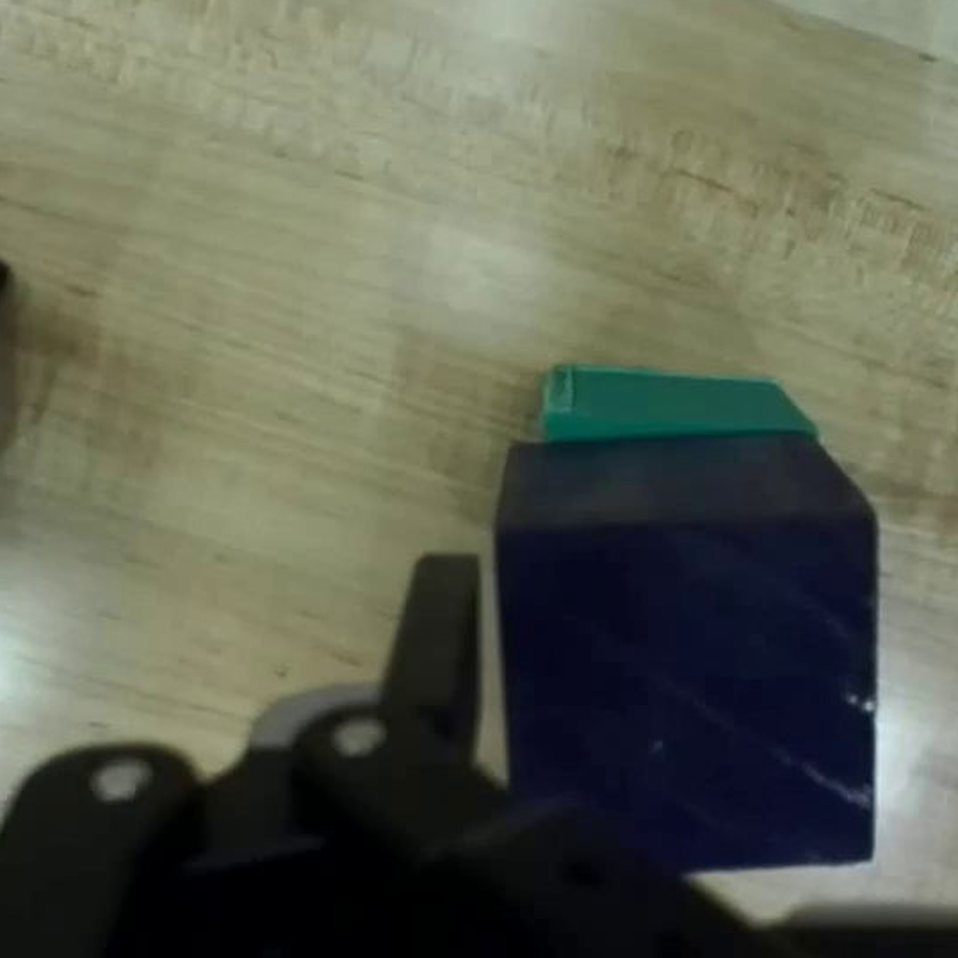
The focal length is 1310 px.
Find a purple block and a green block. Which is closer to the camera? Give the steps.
Purple block: at (690, 679), depth ≈ 16.4 cm
Green block: at (681, 405), depth ≈ 23.1 cm
Compare the depths: 16.4 < 23.1
Closer to the camera: purple block
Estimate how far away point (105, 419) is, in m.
0.258
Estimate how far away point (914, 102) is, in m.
0.247
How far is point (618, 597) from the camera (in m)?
0.163
